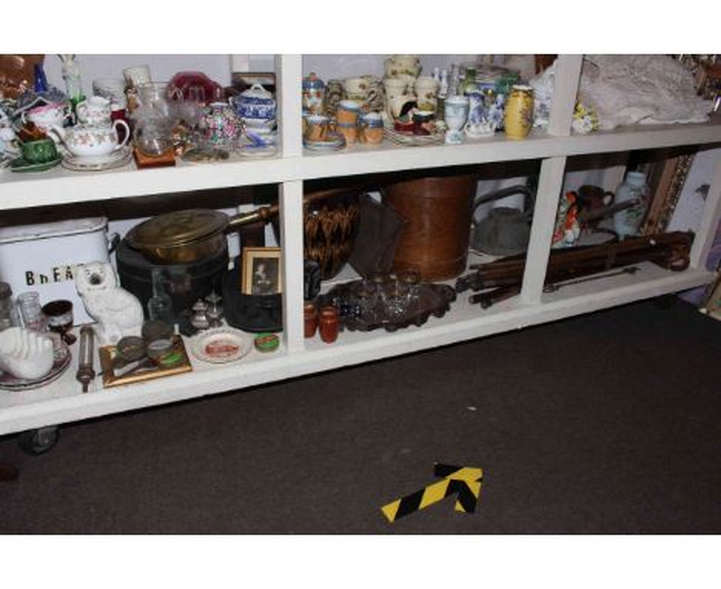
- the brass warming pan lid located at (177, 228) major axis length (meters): 0.297
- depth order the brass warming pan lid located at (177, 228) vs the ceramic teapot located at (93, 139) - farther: brass warming pan lid
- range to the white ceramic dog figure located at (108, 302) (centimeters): 277.0
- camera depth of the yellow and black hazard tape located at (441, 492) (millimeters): 2644
